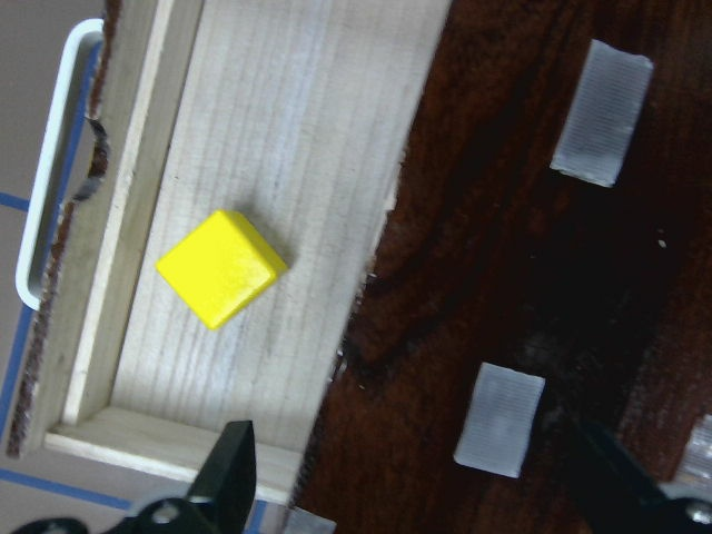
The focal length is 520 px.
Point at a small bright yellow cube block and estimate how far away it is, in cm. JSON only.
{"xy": [224, 264], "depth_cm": 27.8}
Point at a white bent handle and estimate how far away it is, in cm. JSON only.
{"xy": [85, 30], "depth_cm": 27.8}
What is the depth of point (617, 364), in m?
0.25
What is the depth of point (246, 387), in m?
0.34
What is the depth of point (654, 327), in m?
0.25
